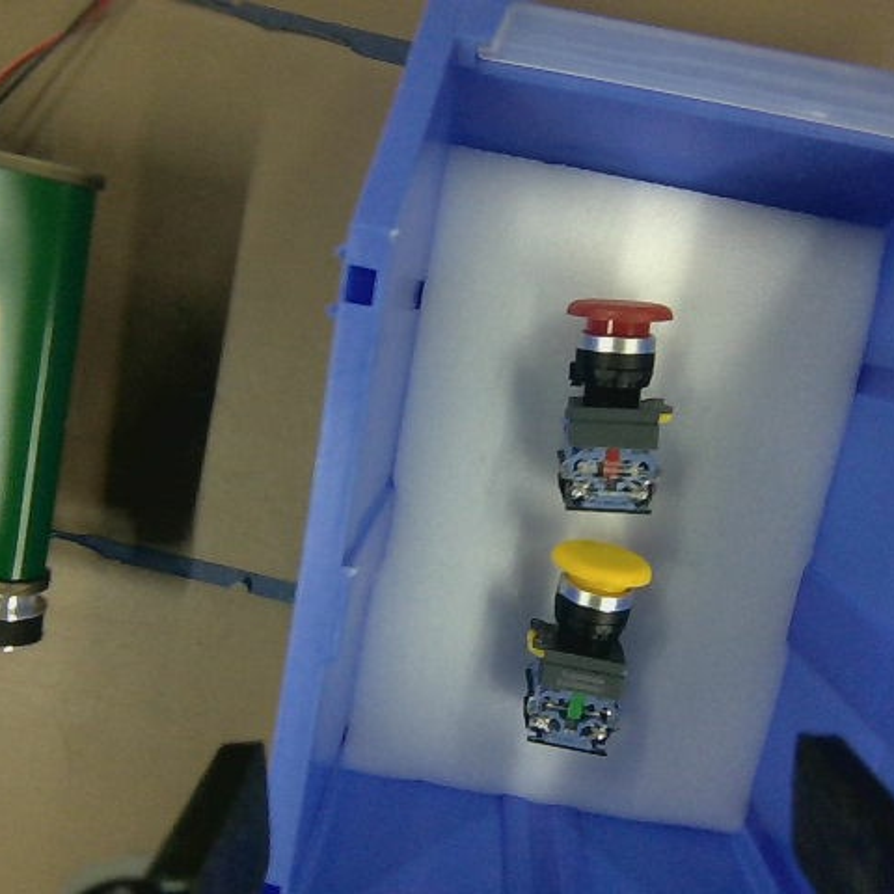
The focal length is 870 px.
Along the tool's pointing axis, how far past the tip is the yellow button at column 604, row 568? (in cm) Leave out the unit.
16.9

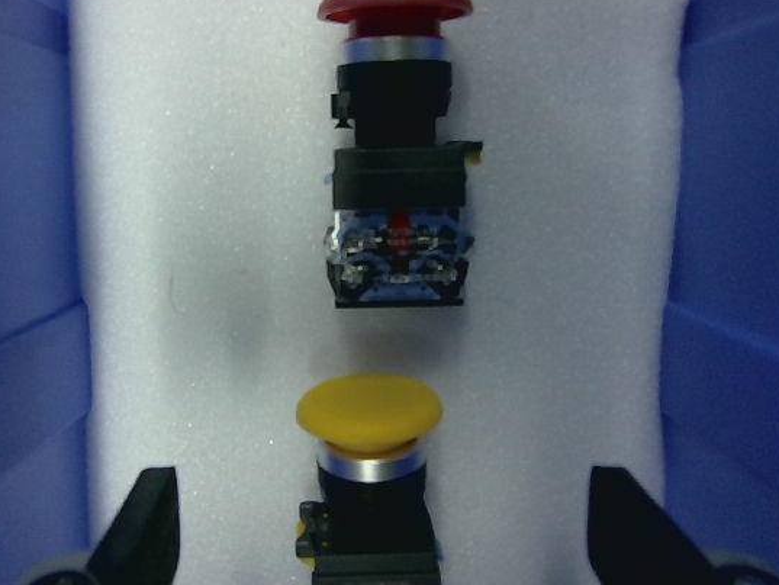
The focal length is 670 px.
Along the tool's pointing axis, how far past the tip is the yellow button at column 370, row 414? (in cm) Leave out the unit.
1.4

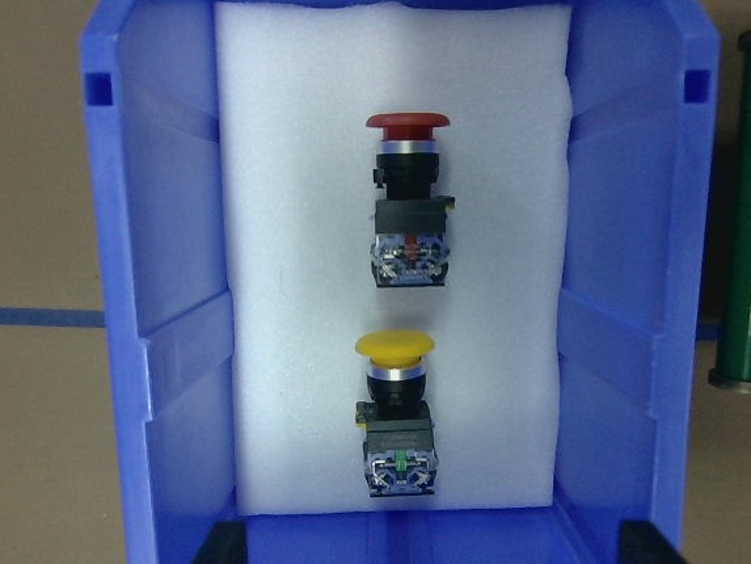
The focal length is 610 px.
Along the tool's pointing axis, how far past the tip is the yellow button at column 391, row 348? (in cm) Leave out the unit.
12.8

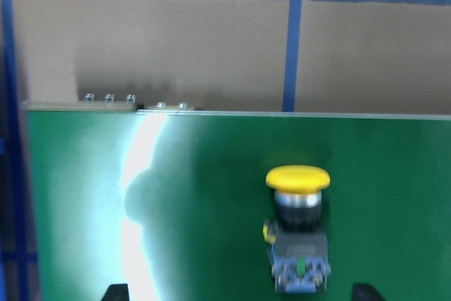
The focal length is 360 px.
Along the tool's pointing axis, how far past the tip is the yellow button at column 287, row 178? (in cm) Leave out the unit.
8.4

